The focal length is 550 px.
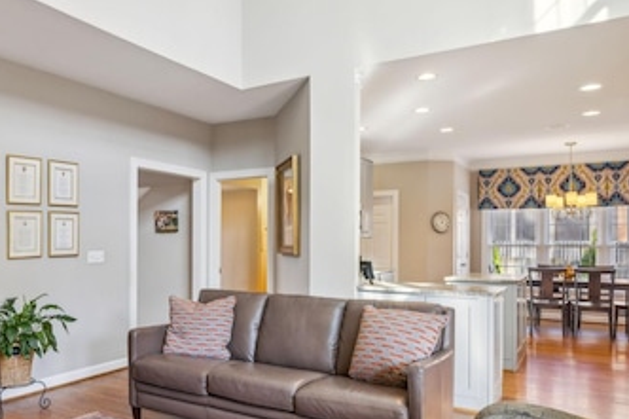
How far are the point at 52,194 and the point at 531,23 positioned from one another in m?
3.69

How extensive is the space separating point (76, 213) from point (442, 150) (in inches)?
233

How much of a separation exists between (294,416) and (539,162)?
314 inches

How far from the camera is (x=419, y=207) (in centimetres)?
913

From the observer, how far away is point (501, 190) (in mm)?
10100

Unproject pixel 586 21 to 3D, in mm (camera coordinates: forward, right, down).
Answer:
(3852, 1592, -1117)

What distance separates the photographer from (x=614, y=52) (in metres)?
4.43

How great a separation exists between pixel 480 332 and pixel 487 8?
7.34 feet

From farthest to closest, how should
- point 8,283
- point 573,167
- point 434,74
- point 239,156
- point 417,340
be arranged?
point 573,167 > point 239,156 > point 434,74 > point 8,283 > point 417,340

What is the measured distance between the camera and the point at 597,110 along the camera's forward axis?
650 centimetres

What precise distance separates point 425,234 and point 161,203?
14.3 ft

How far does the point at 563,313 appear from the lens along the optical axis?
8094mm

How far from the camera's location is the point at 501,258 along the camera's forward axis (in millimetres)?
10114

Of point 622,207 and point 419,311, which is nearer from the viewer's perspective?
point 419,311

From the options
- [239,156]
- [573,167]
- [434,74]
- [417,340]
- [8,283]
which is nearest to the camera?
[417,340]

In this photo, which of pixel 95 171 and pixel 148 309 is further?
pixel 148 309

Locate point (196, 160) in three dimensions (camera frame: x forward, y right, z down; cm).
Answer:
(614, -135, -55)

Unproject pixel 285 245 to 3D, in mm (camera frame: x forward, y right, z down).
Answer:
(5487, -317, 366)

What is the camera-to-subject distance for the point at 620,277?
9.52 metres

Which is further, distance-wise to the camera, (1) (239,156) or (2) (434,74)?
(1) (239,156)

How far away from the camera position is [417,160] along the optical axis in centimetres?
918

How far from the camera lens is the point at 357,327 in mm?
3453

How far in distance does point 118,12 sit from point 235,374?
2.49 metres
